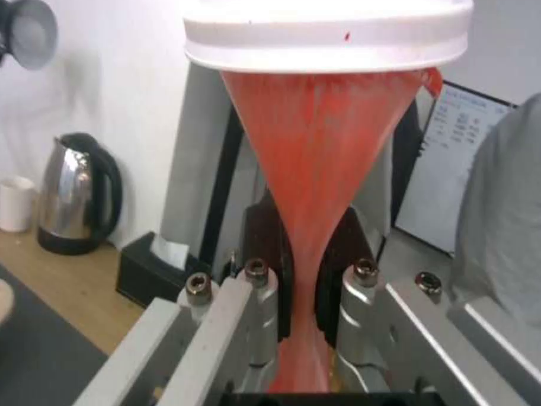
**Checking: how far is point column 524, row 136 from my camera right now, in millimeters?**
about 699 mm

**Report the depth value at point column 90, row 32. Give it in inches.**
about 31.7 in

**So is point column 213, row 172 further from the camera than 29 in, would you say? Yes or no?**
yes

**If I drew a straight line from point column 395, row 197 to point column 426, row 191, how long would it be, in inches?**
about 35.8 in

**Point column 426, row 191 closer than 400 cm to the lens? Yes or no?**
yes

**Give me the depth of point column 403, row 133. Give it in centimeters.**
about 144.0 cm

